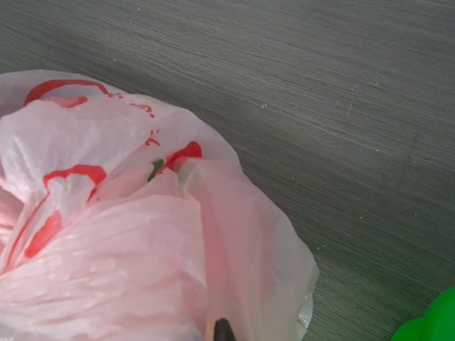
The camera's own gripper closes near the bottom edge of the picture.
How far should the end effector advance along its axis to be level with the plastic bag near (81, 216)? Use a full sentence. Along where the gripper points, the separation between its tips and the plastic bag near (81, 216) is 2.1 cm.
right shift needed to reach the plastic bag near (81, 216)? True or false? false
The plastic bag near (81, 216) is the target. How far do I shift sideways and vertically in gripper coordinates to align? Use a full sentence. Aligning the claw with the plastic bag near (81, 216) in the end effector's frame takes 5.1 cm to the left and 3.3 cm up.
